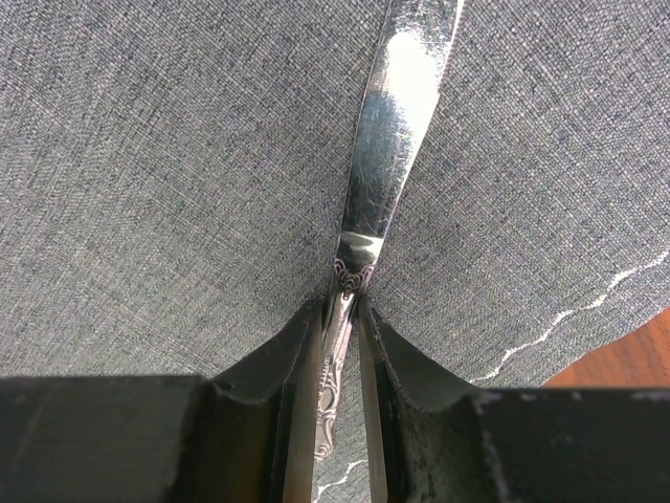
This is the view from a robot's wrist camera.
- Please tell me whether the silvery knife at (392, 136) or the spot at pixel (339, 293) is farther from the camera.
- The spot at pixel (339, 293)
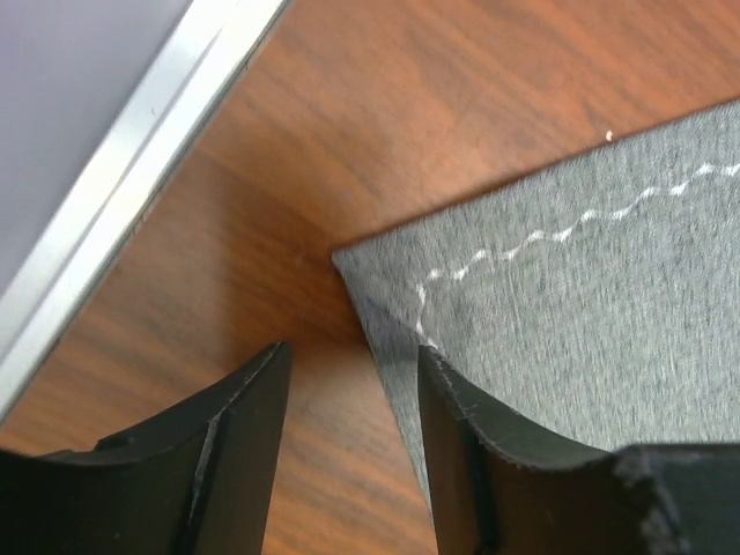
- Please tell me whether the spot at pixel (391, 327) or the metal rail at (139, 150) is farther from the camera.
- The spot at pixel (391, 327)
